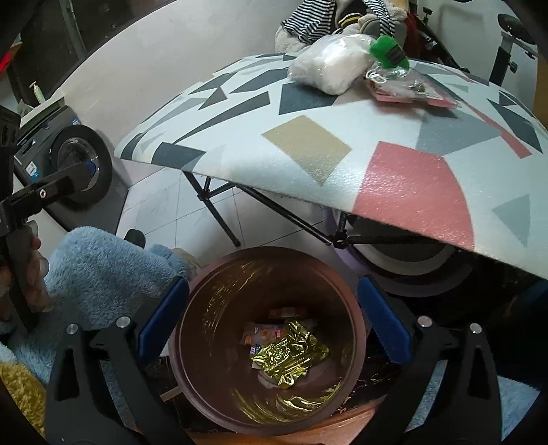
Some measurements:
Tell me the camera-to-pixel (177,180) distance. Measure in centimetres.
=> 112.7 cm
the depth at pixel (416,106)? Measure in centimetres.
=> 16.6 cm
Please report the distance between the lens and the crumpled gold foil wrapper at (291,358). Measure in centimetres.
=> 36.5 cm
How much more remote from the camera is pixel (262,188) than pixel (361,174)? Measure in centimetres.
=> 3.1 cm
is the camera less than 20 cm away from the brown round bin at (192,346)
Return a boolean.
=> false
